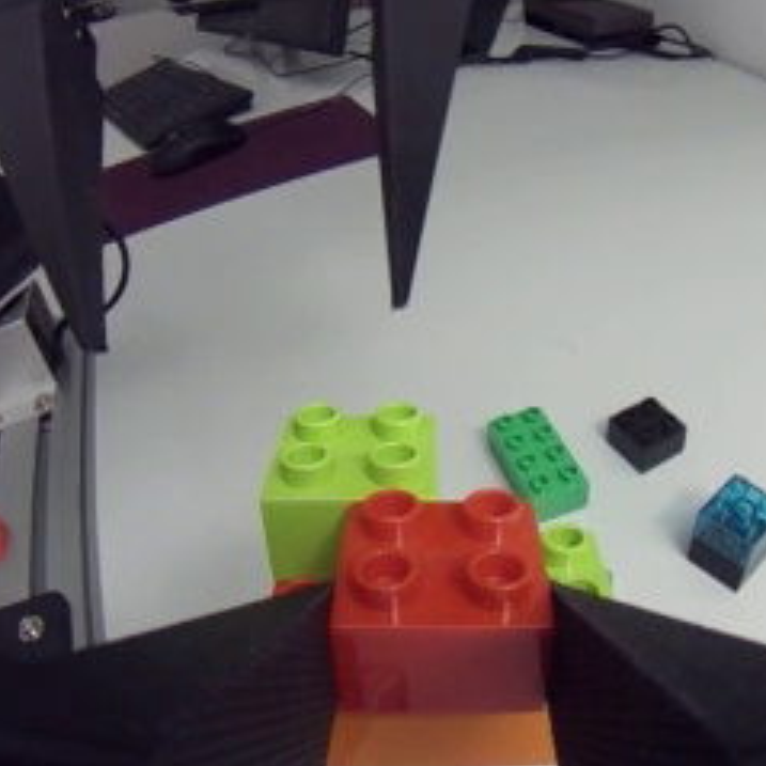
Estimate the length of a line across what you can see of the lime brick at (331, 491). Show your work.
True size: about 3.2 cm
Opposite edges: (260, 494), (436, 487)
Size in pixels = sqrt((436 - 260)^2 + (494 - 487)^2) = 176 px
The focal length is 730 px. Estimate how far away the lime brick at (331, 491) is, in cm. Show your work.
Distance from the camera = focal length * true size / size in pixels = 730 * 3.2 / 176 = 13.3 cm
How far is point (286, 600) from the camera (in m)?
0.09
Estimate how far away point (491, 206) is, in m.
0.63
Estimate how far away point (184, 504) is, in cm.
40.0
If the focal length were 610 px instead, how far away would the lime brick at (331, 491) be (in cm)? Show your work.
Distance from the camera = focal length * true size / size in pixels = 610 * 3.2 / 176 = 11.1 cm
